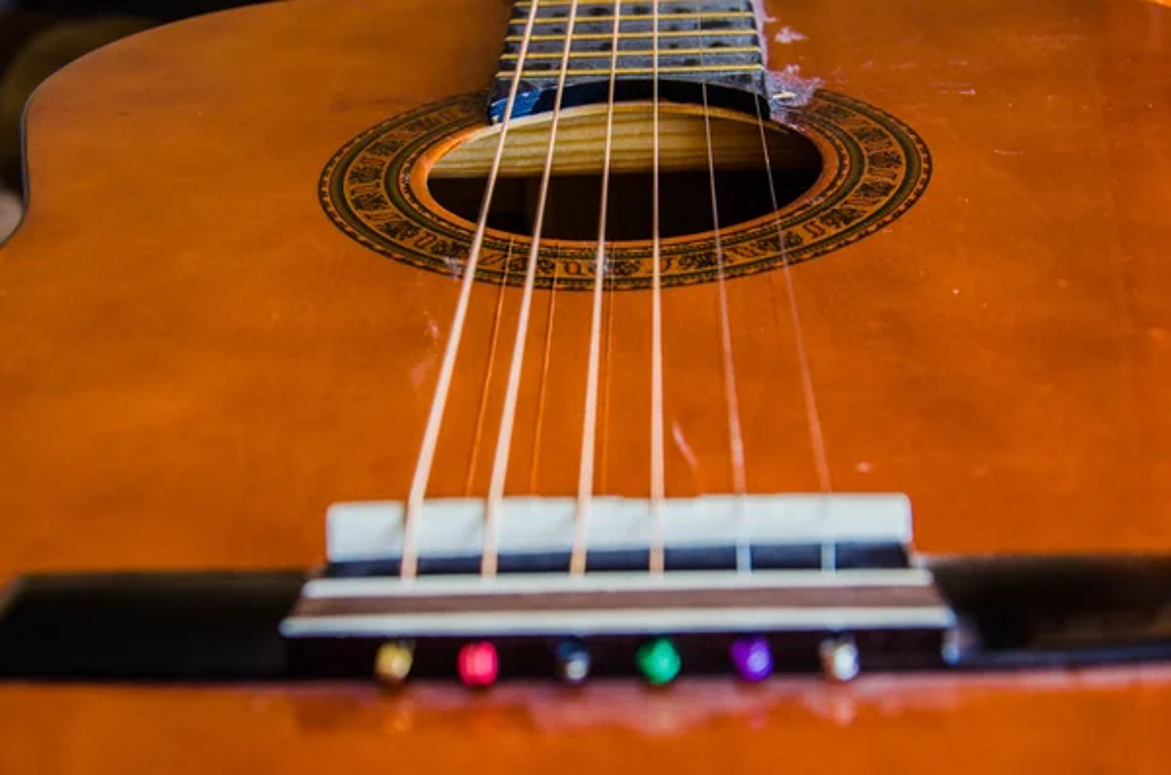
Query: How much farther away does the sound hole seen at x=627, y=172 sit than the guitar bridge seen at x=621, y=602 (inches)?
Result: 6.9
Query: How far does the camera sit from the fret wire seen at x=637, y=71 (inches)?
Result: 16.9
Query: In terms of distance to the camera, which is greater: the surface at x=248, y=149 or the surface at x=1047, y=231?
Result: surface at x=248, y=149
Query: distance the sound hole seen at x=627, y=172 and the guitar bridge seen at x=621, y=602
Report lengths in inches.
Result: 7.6
